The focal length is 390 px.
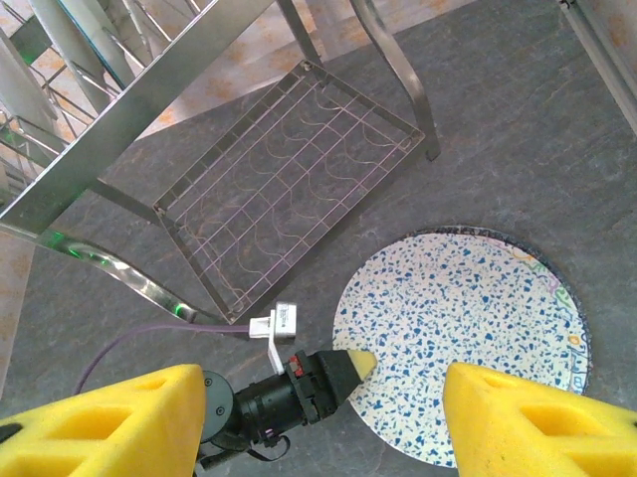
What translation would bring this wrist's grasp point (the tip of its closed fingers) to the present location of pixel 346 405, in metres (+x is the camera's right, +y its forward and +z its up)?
(0.030, 0.396, -0.181)

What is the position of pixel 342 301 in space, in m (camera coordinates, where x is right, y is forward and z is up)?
(0.027, 0.509, -0.087)

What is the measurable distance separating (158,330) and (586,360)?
0.597 meters

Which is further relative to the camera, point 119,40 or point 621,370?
point 621,370

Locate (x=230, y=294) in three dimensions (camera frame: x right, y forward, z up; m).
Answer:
(-0.138, 0.583, -0.089)

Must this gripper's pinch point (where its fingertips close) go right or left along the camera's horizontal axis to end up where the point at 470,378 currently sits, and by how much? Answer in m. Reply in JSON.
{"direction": "right", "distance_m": 0.030}

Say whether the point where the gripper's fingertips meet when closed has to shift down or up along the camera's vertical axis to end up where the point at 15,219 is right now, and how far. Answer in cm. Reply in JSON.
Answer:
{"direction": "up", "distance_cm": 4.7}

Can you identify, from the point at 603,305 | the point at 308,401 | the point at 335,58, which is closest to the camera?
the point at 308,401

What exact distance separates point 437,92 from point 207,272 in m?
0.459

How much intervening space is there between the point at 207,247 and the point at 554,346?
498 millimetres

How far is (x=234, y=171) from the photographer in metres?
0.668

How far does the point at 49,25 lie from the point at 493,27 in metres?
0.611

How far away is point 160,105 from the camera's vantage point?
29.1cm

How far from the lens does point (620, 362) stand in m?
0.404

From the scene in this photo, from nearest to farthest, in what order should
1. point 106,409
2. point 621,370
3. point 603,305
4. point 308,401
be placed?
point 106,409 < point 308,401 < point 621,370 < point 603,305

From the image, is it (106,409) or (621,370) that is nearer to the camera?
(106,409)

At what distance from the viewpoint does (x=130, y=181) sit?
0.813 metres

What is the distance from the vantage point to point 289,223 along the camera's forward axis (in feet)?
1.948

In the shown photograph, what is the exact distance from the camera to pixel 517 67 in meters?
0.575

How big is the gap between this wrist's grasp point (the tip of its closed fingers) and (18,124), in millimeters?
292

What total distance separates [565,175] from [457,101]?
0.630 ft

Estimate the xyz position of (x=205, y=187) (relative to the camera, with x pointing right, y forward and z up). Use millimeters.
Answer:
(-204, 676, 83)

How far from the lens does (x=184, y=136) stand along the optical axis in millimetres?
803

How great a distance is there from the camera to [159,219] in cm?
65.1

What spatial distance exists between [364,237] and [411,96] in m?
0.202

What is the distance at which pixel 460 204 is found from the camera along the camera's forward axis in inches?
20.88

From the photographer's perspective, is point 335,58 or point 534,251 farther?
point 335,58
